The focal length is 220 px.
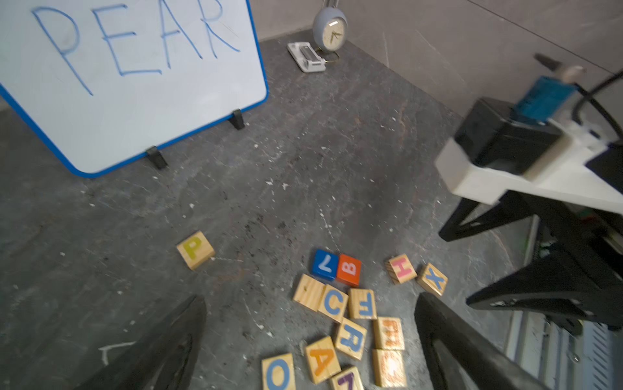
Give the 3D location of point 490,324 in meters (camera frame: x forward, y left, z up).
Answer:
(0.293, -0.242, -0.174)

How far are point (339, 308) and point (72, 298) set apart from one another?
27.9 centimetres

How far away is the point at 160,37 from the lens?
10.90 inches

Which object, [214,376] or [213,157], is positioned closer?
[214,376]

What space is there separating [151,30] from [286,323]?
367 mm

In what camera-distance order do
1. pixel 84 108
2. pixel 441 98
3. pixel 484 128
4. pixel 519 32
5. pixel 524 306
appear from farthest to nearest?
1. pixel 441 98
2. pixel 519 32
3. pixel 84 108
4. pixel 524 306
5. pixel 484 128

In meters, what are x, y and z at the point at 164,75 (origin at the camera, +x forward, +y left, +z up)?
(0.292, 0.197, 0.138)

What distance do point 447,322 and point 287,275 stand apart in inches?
8.73

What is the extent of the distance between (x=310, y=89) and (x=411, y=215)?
33.3 cm

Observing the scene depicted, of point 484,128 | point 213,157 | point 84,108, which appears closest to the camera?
point 484,128

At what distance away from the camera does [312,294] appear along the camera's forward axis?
0.837ft

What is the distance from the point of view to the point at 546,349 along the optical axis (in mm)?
288

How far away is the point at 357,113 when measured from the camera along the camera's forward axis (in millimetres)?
488

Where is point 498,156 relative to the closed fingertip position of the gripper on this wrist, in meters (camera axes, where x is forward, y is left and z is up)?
(0.016, -0.096, 0.065)

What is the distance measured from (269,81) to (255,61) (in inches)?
4.30

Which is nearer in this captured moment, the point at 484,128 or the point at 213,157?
the point at 484,128

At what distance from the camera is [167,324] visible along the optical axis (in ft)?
0.245

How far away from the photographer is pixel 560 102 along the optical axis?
101 mm

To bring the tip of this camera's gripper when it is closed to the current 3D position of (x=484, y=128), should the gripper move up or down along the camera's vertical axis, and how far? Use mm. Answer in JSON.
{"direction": "up", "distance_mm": 78}

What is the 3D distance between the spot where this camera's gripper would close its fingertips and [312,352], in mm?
171

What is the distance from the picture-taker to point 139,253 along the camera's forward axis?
0.255m

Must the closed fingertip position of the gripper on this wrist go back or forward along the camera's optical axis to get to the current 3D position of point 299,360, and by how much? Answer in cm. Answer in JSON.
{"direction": "forward", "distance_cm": 13.6}

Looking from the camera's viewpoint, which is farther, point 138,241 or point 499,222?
point 138,241

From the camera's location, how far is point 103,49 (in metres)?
0.245

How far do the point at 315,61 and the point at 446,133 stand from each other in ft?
1.152

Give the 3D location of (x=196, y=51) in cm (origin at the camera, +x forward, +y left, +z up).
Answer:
(31.0, 16.3, 17.9)

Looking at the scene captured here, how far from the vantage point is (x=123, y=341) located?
8.35 inches
